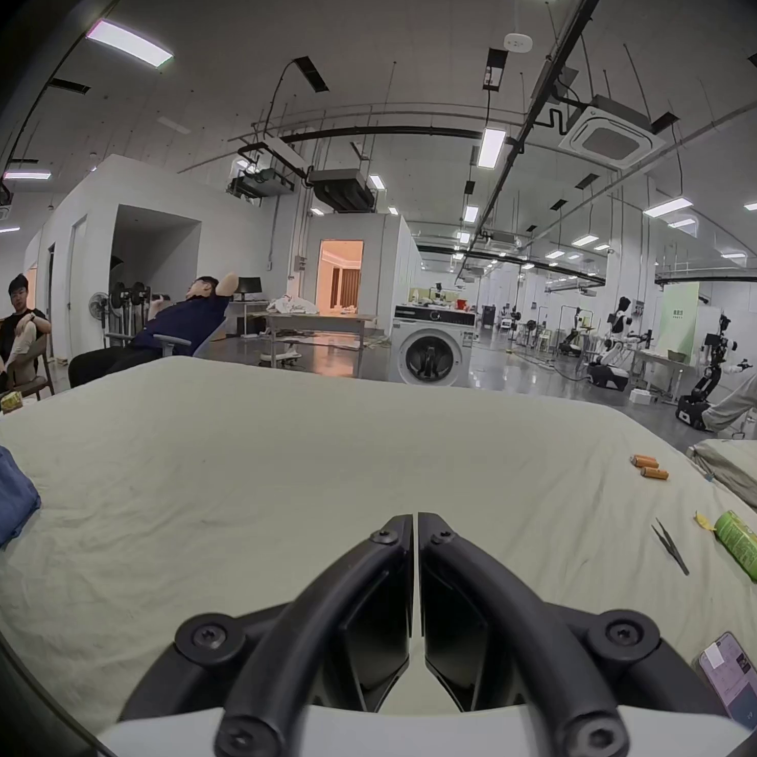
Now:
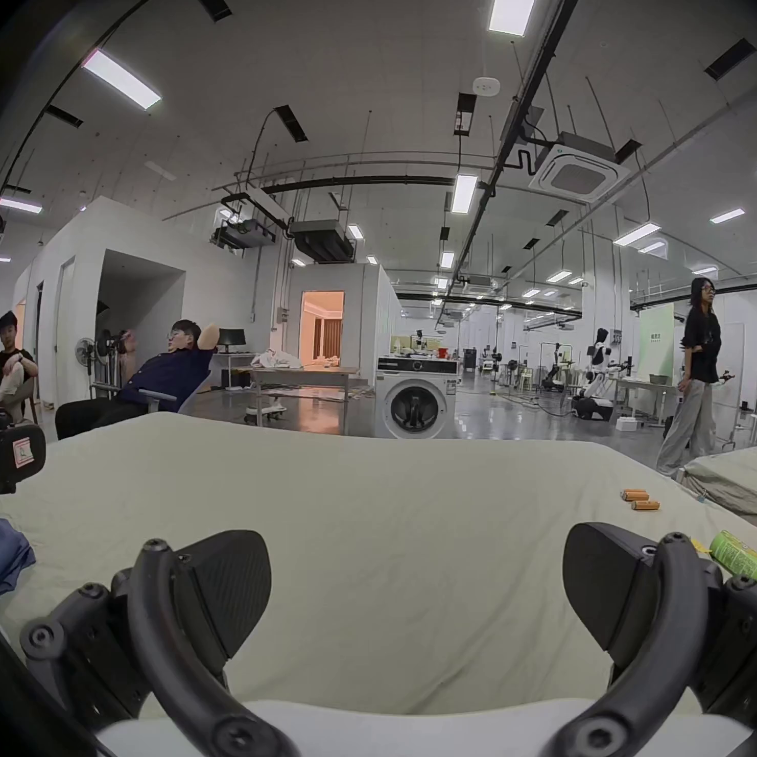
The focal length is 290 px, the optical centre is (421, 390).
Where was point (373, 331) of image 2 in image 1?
[391, 282]
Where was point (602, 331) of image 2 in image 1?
[625, 300]
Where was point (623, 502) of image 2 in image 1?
[633, 467]
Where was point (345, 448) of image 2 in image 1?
[356, 390]
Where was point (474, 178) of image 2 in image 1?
[502, 133]
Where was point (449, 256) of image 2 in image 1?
[473, 210]
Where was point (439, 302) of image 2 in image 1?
[460, 256]
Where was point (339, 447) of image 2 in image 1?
[351, 389]
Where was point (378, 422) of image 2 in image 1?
[392, 370]
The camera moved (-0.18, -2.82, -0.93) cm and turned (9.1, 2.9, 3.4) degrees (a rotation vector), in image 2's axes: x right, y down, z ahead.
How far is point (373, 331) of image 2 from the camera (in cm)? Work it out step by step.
In image 1: (391, 282)
Lens distortion: small
Without the rotation = (391, 282) rotated by (-9.1, -2.9, -3.4) degrees = (373, 334)
Parallax in y = 334 - 331 = 3 px, too small to triangulate
Depth: about 693.7 cm
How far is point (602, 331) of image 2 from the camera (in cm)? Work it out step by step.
In image 1: (625, 300)
Lens distortion: too large to triangulate
Depth: about 433.2 cm
